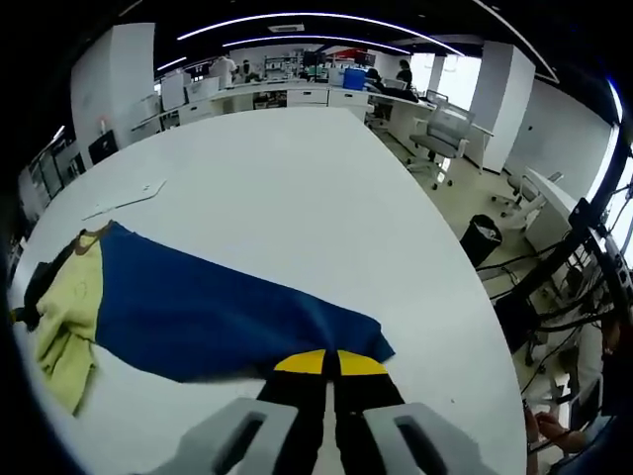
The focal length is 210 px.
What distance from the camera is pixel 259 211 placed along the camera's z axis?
0.240 m

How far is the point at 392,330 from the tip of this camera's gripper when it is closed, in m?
0.051

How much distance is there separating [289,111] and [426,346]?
79.9cm

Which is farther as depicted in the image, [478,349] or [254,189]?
[254,189]

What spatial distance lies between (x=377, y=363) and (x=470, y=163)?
13.191 feet

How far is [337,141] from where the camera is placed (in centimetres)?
41.8

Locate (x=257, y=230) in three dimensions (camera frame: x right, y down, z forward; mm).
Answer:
(-76, -27, 219)

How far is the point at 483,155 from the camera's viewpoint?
7.640 ft

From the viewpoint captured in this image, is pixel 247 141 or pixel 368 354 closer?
pixel 368 354

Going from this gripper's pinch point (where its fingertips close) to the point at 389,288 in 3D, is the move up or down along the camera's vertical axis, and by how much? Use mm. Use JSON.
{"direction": "up", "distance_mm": 24}

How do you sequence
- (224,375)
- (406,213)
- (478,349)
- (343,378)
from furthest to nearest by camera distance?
(406,213), (478,349), (224,375), (343,378)

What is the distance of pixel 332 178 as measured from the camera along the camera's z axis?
0.301m

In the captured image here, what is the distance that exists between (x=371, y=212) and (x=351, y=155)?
176 mm

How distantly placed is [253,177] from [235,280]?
19.5 centimetres

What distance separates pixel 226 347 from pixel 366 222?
0.637 feet

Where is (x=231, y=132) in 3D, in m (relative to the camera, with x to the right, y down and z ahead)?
(-0.264, -0.339, 0.463)

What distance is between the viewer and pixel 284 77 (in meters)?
3.588

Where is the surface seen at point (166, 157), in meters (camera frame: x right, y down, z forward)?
(-0.408, -0.245, 0.371)

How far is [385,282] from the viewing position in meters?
0.187

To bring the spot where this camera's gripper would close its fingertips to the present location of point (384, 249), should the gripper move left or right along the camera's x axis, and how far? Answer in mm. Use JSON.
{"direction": "right", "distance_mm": 49}

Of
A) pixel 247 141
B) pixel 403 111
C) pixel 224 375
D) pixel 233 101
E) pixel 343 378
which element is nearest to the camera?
pixel 343 378

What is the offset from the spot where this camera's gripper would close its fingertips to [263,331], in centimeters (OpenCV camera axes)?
(-5.5, -0.3, 0.4)

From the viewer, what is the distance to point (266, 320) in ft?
0.456

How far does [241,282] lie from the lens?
6.31 inches

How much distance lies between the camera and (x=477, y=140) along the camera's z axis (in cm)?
230.0

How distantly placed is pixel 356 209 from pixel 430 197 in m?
1.847

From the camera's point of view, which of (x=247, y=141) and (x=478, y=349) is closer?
(x=478, y=349)
